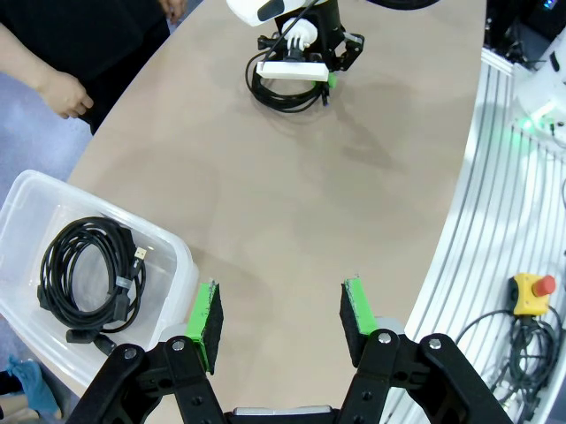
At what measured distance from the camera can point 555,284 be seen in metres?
0.427

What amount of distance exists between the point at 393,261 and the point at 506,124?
0.530 meters

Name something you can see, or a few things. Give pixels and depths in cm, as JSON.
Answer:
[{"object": "plastic bin", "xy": [27, 199], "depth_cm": 38.3}]

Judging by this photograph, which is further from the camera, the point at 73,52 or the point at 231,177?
the point at 73,52

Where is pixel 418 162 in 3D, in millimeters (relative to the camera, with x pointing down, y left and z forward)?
(-84, -211, 458)

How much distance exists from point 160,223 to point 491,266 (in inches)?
24.40

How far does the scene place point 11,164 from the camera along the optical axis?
1583 millimetres

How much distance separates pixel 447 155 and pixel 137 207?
0.494m

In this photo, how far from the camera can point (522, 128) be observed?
0.613 metres

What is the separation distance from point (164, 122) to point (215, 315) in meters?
0.454

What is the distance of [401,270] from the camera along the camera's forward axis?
0.418 metres

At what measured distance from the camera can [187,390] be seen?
0.264ft

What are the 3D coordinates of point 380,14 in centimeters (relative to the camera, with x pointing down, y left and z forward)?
(-42.1, -20.5, 54.9)

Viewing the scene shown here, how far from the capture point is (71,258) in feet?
1.367

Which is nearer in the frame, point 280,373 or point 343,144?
point 280,373

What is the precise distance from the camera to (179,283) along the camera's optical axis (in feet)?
1.052

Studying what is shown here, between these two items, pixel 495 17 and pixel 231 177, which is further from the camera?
pixel 495 17

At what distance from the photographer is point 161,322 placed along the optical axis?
0.310 m
